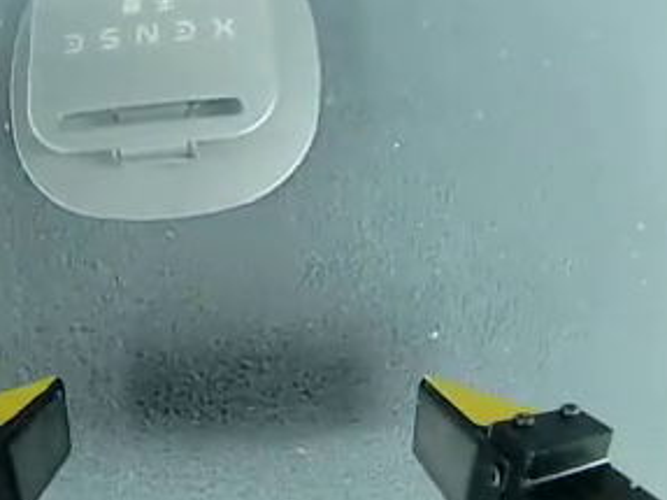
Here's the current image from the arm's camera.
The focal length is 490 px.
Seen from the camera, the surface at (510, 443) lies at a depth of 2.9 in.
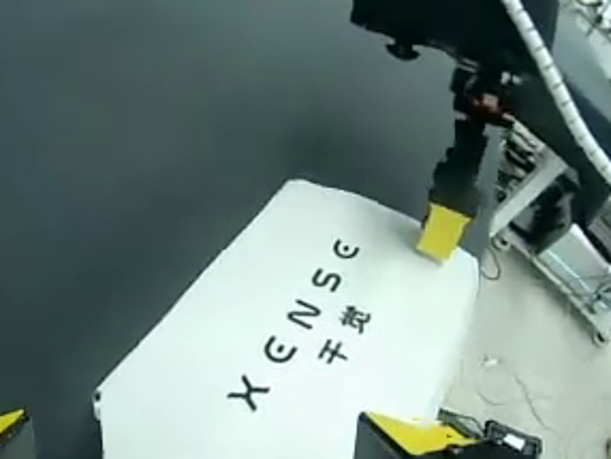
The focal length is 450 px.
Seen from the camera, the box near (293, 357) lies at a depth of 10.2 in.
